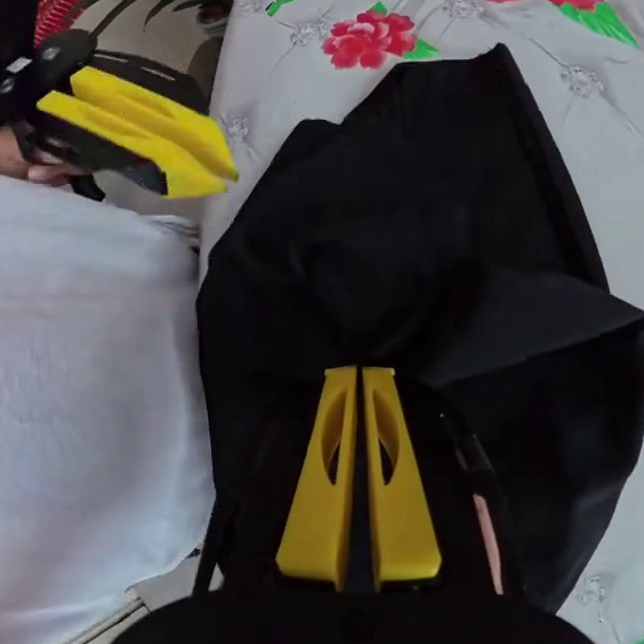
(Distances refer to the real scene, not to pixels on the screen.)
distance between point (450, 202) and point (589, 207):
10 cm
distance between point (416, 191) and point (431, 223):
3 cm
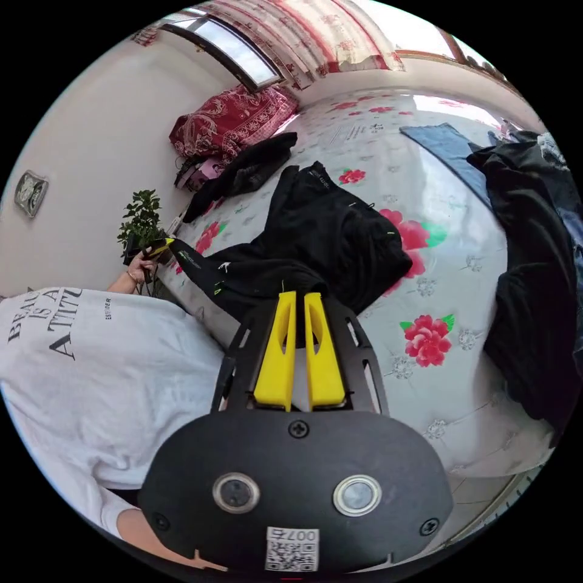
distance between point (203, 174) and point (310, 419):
164 cm
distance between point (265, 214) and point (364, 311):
55 cm
